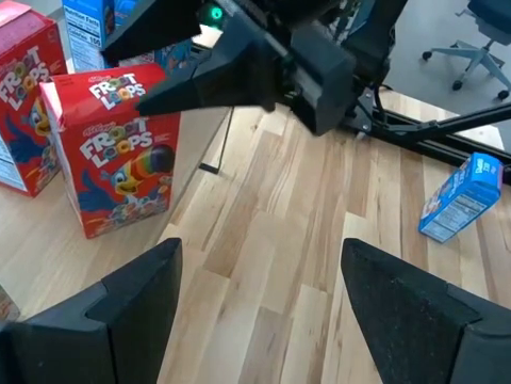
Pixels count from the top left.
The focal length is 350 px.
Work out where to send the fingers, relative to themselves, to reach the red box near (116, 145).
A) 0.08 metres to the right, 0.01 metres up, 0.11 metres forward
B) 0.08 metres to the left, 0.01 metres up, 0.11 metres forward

B

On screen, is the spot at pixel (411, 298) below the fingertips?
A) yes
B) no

A

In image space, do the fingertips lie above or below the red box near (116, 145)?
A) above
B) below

B

